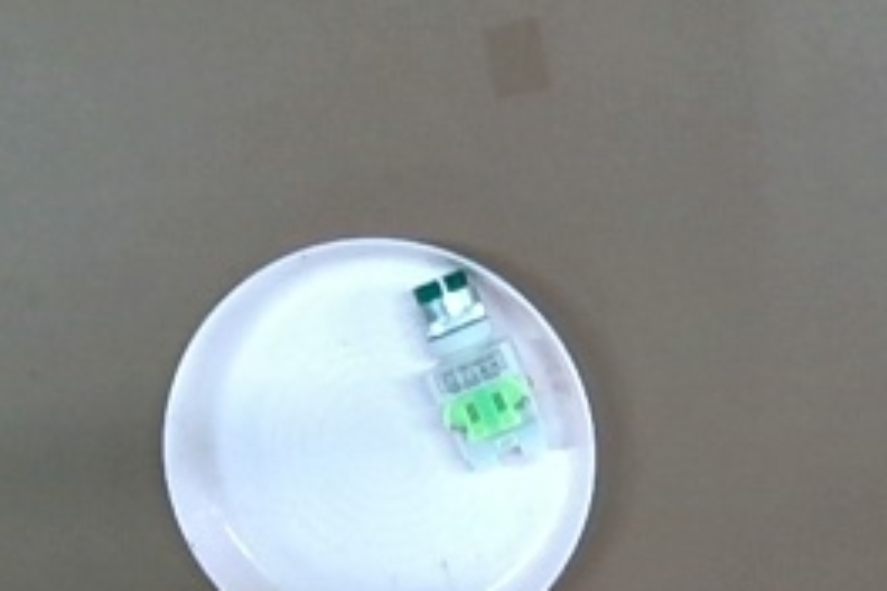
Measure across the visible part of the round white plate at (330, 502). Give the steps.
Physical span ≈ 18.4 cm
Edges: (166, 451), (593, 451)
Span in pixels = 593 − 166 = 427 px
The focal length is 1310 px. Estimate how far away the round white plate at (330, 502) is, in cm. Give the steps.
Depth = focal length × physical span ÷ span in pixels = 1310 × 18.4 ÷ 427 = 56.4 cm
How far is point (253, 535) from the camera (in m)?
0.575
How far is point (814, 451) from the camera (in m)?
0.566
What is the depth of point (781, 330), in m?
0.559
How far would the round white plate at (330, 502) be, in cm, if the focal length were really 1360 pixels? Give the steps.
Depth = focal length × physical span ÷ span in pixels = 1360 × 18.4 ÷ 427 = 58.6 cm
